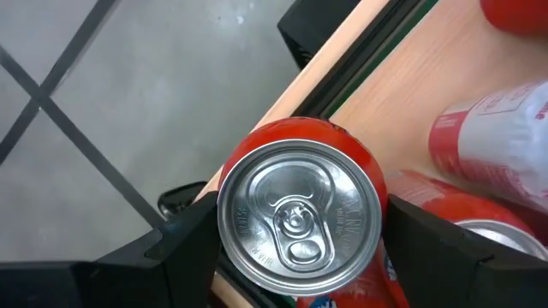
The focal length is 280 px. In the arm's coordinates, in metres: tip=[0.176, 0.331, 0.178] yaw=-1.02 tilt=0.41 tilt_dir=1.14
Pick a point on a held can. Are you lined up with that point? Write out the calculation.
Held can: at (300, 215)
Spot straight below the gripper: (302, 205)
Gap right in the image ≈ 0.003 m
Gap up in the image ≈ 0.001 m
Image right, in the arm's axes = (cos(yaw), sin(yaw)) = (cos(-1.02), sin(-1.02)) = (0.523, -0.852)
Image up, in the arm's axes = (-sin(yaw), cos(yaw)) = (0.852, 0.523)
Move = gap right · image right + gap up · image up = 0.003 · (0.523, -0.852) + 0.001 · (0.852, 0.523) = (0.002, -0.002) m
Goal = tip + move = (0.176, 0.331) + (0.002, -0.002) = (0.178, 0.329) m
Length of the move = √(0.002² + (-0.002)²) = 0.003 m
Lined up (within 0.02 m)? 0.003 < 0.02, so yes
